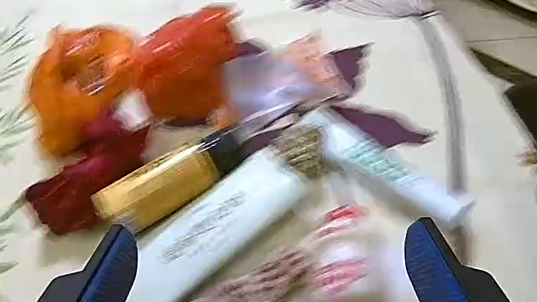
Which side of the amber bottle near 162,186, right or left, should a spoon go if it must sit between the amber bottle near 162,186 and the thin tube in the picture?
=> right
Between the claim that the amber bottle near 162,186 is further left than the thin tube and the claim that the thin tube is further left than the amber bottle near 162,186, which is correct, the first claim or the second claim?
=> the first claim
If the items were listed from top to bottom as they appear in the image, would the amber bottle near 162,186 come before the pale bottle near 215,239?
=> yes
